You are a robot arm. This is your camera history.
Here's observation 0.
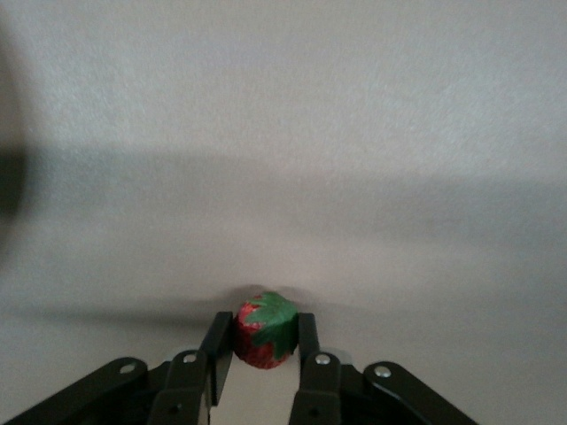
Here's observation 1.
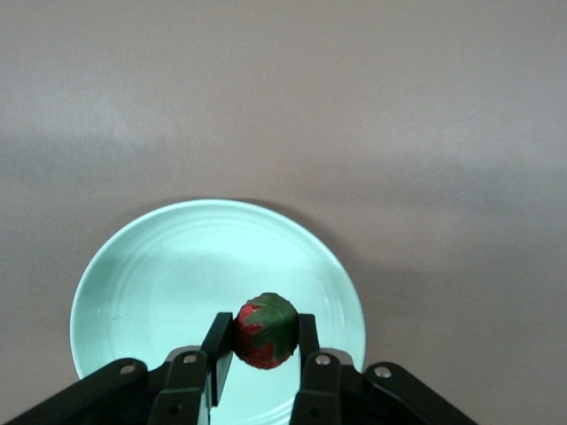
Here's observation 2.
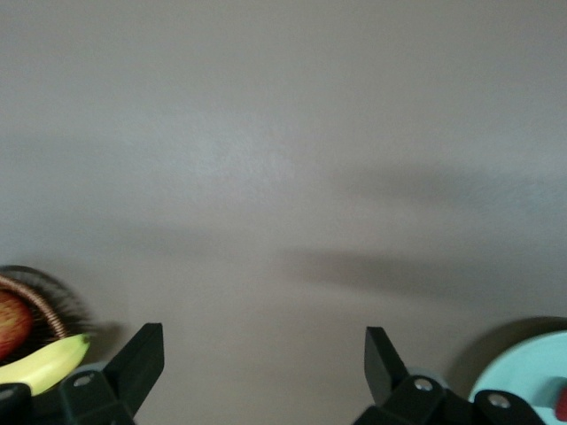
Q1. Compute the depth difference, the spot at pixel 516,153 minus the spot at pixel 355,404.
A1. -5.4 cm.

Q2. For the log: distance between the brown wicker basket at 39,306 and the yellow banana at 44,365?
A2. 6.1 cm.

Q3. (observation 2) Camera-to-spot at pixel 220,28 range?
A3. 32.2 cm.

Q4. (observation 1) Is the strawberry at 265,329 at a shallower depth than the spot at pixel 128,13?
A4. Yes.

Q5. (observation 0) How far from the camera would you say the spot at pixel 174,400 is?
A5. 8.9 cm.

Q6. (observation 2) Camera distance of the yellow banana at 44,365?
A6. 32.4 cm.

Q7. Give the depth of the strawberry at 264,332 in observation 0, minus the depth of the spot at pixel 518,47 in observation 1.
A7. -8.0 cm.

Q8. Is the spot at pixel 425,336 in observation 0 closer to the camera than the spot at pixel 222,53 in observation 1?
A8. Yes.

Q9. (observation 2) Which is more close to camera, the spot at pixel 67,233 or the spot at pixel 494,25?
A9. The spot at pixel 494,25.

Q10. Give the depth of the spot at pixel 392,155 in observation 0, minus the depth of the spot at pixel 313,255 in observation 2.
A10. -18.4 cm.

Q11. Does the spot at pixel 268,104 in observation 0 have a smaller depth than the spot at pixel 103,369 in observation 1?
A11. No.

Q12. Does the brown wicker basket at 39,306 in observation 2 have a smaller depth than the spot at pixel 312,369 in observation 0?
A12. No.

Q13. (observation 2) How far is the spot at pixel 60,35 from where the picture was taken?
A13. 34.4 cm.

